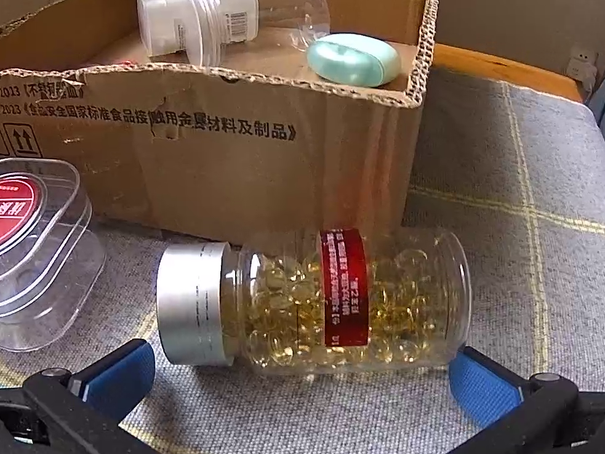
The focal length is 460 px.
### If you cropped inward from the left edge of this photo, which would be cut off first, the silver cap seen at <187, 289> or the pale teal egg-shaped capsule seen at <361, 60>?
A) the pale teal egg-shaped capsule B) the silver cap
B) the silver cap

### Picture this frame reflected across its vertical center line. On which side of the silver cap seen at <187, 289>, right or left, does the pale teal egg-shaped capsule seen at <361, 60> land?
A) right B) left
B) left

